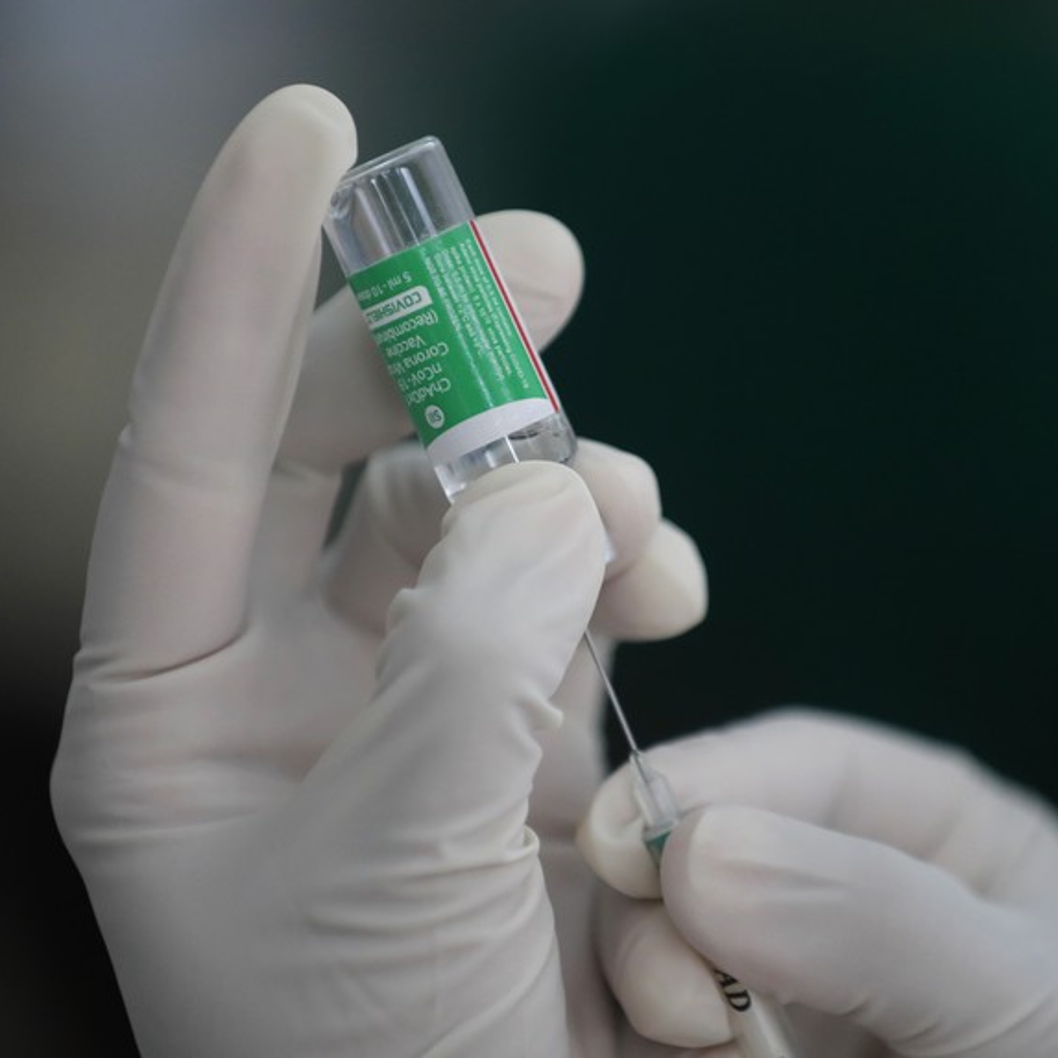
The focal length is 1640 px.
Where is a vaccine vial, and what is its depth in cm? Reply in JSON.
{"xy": [444, 318], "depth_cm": 20.7}
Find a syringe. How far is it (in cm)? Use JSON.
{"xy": [658, 828], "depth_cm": 22.5}
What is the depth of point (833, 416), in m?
0.32
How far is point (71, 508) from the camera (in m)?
0.28
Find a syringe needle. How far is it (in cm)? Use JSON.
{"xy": [610, 691], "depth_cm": 21.9}
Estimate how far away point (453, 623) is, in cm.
19.8
